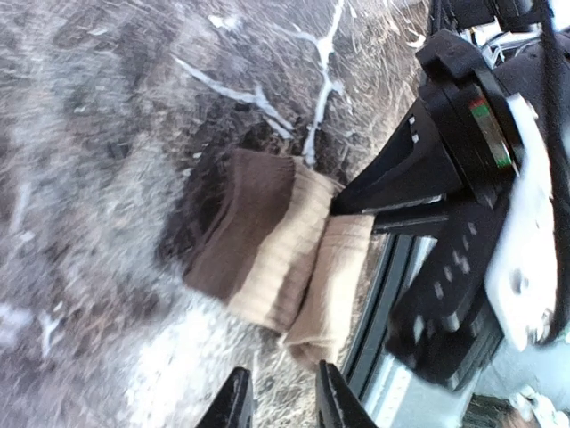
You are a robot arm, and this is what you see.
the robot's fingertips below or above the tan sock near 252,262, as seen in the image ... below
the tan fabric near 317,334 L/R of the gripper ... right
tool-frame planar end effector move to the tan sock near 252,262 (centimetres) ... left 1.3, then up 1.3
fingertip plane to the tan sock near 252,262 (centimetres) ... 4.9
